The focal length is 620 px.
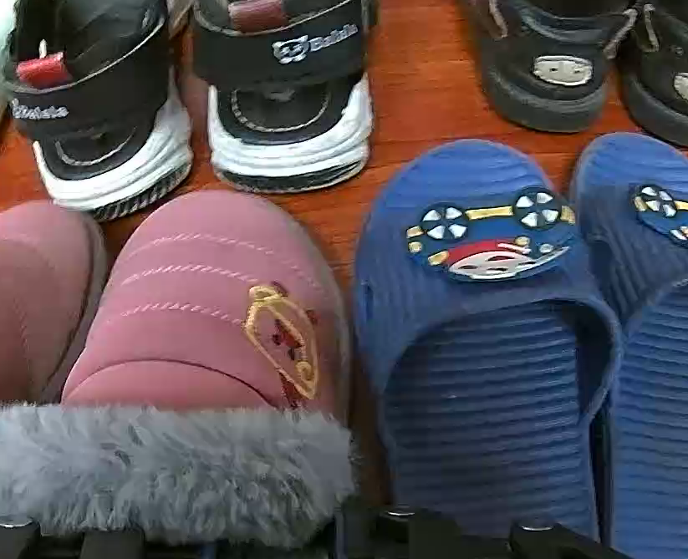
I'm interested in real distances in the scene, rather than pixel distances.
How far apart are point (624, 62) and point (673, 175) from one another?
0.234ft

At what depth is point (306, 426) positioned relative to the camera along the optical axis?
4.18 inches

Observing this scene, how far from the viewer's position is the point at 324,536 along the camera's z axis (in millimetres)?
99

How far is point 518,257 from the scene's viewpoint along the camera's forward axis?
0.588 ft

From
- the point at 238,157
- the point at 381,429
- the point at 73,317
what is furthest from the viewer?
the point at 238,157

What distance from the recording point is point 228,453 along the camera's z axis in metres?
0.095

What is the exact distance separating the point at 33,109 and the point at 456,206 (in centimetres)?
15.5

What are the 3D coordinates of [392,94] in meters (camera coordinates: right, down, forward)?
(0.024, -0.086, 0.280)

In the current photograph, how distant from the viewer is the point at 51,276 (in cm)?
20.9

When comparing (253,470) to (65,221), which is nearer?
(253,470)

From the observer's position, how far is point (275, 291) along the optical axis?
0.586 ft

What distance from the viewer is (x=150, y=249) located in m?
0.187

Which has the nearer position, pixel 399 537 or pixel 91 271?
pixel 399 537

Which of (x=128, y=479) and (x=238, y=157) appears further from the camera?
(x=238, y=157)

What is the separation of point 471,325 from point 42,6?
0.711 feet

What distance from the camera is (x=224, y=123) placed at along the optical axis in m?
0.240

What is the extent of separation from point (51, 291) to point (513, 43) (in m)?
0.205

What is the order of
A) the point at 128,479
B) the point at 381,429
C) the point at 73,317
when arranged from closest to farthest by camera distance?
the point at 128,479
the point at 381,429
the point at 73,317

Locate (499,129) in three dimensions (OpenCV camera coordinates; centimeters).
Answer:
(7.1, -6.8, 26.9)

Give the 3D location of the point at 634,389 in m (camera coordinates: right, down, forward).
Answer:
(0.098, 0.035, 0.191)

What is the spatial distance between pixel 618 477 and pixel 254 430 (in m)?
0.136

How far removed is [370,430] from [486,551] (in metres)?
0.125

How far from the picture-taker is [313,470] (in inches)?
3.97
